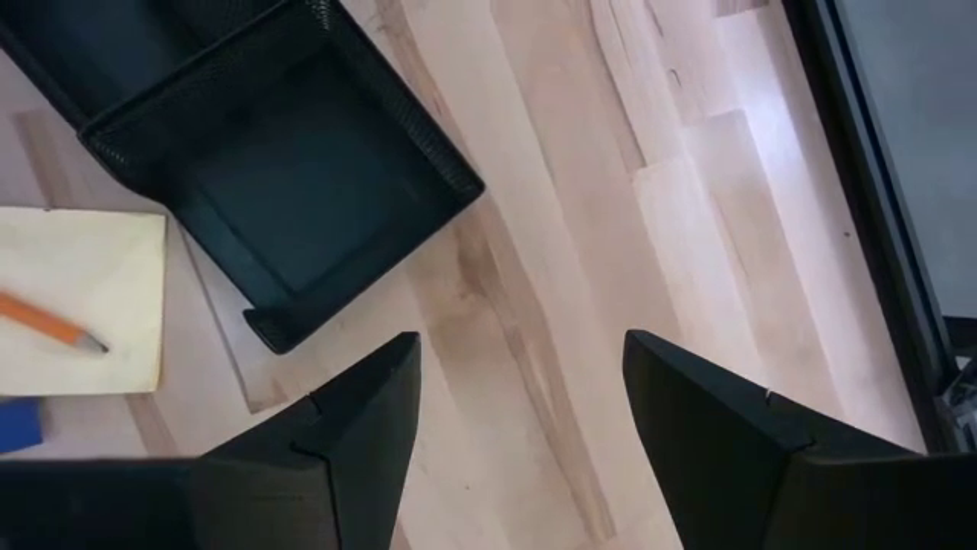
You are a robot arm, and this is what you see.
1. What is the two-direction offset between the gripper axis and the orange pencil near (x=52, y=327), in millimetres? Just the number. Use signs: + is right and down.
[-189, 37]
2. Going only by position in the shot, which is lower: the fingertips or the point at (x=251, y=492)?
the point at (x=251, y=492)
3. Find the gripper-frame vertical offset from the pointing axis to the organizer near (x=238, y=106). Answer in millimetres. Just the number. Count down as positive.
-48
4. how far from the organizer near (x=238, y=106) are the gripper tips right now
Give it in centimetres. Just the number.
19.1
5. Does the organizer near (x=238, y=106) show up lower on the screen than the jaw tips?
no
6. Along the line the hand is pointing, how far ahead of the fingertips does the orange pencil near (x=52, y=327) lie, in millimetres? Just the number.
85
